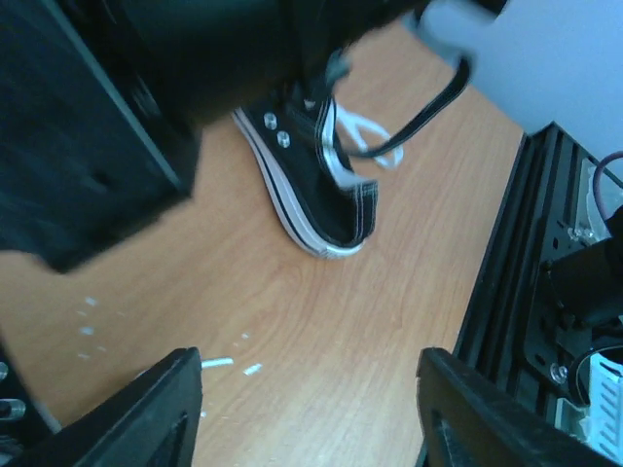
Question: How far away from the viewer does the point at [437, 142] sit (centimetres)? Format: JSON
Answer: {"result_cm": 41.0}

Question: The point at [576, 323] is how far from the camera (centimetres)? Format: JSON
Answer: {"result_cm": 33.7}

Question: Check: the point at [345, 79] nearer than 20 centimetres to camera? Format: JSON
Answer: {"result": false}

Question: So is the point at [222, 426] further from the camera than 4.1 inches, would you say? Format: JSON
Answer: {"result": true}

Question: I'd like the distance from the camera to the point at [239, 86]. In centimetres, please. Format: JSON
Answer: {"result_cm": 8.2}

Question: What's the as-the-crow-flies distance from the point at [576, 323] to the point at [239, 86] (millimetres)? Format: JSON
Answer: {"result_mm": 377}

